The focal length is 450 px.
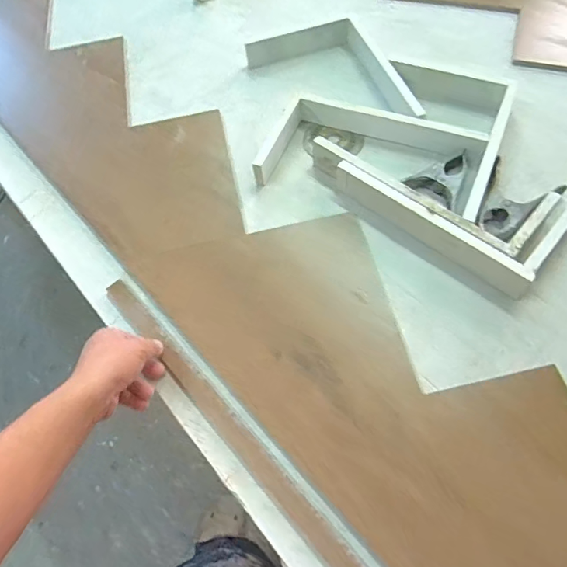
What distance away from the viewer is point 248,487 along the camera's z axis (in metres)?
0.501

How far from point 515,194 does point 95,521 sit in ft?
4.555

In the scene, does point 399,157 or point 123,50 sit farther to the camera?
point 123,50

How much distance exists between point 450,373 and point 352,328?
129mm

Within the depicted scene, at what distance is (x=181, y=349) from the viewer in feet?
1.873

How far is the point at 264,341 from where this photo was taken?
578mm

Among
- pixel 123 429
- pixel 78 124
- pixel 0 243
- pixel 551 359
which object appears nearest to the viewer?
pixel 551 359

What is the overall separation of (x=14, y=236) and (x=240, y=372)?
1630 mm

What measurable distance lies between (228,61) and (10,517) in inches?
31.54

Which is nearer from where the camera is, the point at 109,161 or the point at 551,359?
the point at 551,359

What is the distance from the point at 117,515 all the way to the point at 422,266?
3.956 ft

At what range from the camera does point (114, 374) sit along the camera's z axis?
0.457 meters

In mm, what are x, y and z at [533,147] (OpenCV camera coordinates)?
(392, -213, 701)

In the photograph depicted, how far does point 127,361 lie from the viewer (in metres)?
0.473

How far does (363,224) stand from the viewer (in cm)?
65.7

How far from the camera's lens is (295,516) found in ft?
1.567

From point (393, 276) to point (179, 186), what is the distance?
35.5cm

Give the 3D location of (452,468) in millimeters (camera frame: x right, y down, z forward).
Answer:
(186, 204, 491)

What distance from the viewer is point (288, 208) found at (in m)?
0.686

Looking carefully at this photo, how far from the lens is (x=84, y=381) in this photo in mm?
439

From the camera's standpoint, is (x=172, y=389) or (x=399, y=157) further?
(x=399, y=157)

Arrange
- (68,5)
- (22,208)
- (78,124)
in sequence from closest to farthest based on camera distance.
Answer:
(22,208), (78,124), (68,5)

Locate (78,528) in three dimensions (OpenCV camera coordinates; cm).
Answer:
(-60.1, 71.9, 131.2)
